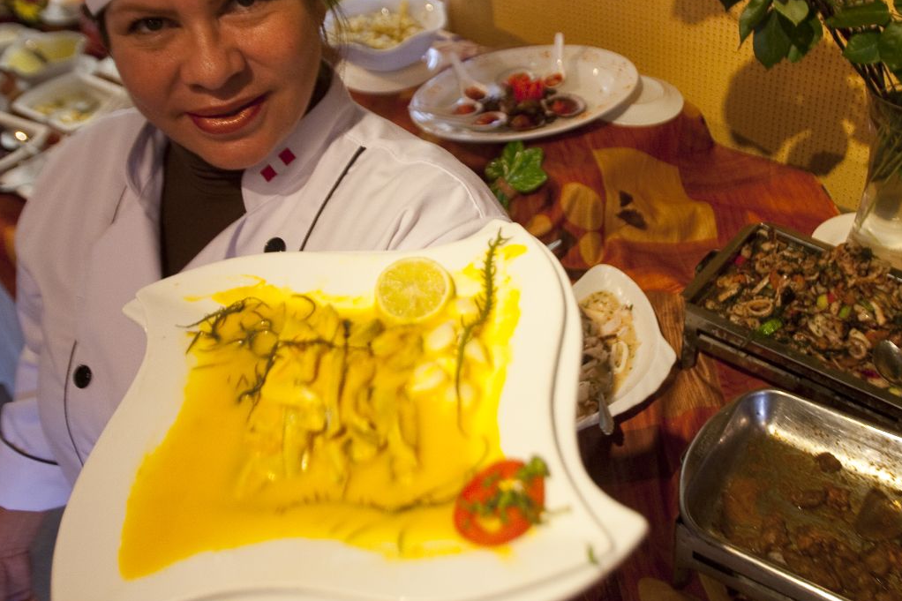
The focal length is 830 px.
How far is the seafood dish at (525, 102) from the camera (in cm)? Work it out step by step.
Edges: (451, 112), (562, 81)
Physical size ≈ 26.1 cm
Apparent size = √((562 - 451)² + (112 - 81)²) = 115 px
Distance from the camera = focal length · physical size / apparent size = 830 · 26.1 / 115 = 188.4 cm
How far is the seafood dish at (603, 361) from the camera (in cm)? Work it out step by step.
Edges: (598, 291), (597, 413)
Physical size ≈ 19.4 cm
Apparent size = √((598 - 597)² + (413 - 291)²) = 122 px
Distance from the camera = focal length · physical size / apparent size = 830 · 19.4 / 122 = 132.0 cm
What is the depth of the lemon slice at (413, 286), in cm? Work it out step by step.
Edges: (374, 288), (452, 288)
Physical size ≈ 7.6 cm
Apparent size = 452 - 374 = 78 px
Distance from the camera = focal length · physical size / apparent size = 830 · 7.6 / 78 = 80.9 cm
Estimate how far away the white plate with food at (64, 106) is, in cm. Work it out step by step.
Edges: (12, 107), (129, 100)
Physical size ≈ 31.4 cm
Apparent size = √((129 - 12)² + (107 - 100)²) = 117 px
Distance from the camera = focal length · physical size / apparent size = 830 · 31.4 / 117 = 222.8 cm
